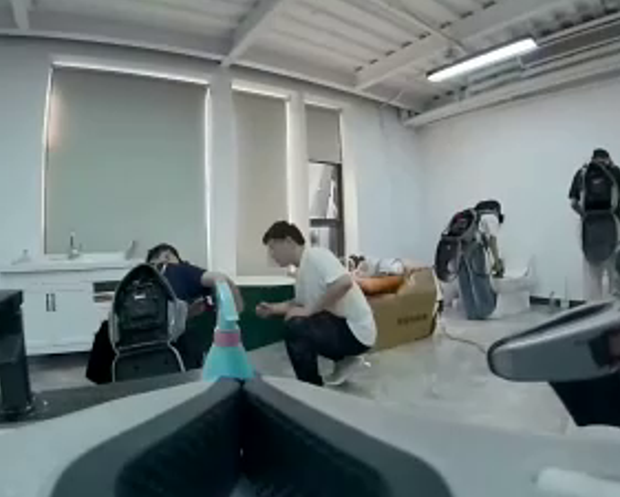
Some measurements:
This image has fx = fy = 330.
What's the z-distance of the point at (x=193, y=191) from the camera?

~10.4 feet

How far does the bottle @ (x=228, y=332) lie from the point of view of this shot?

~1.2 feet

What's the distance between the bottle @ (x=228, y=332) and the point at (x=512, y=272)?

~14.3 feet

